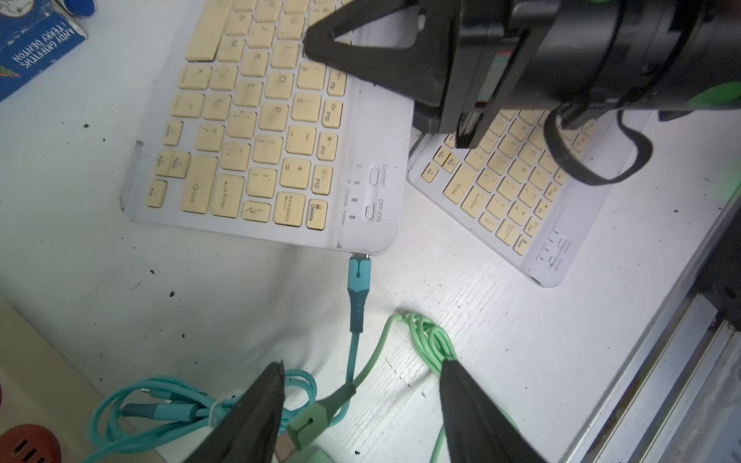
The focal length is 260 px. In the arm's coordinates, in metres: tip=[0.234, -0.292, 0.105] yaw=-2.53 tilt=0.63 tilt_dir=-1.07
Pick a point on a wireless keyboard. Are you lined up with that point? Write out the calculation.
Wireless keyboard: pixel (271, 151)
Going straight down, the gripper lands at: (356, 324)
Error right in the picture ≈ -0.050 m
Error up in the picture ≈ 0.097 m
Picture right, in the arm's axes = (cos(yaw), sin(yaw)) = (cos(-2.53), sin(-2.53)) = (-0.819, -0.574)
Picture up, in the arm's axes = (-sin(yaw), cos(yaw)) = (0.574, -0.819)
Move = error right · picture right + error up · picture up = -0.050 · (-0.819, -0.574) + 0.097 · (0.574, -0.819) = (0.097, -0.051) m
New position = tip + move = (0.234, -0.292) + (0.097, -0.051) = (0.331, -0.343) m
Length of the move = √(0.097² + (-0.051)²) = 0.110 m
Lined up (within 0.02 m)? 0.110 ≥ 0.02, so no
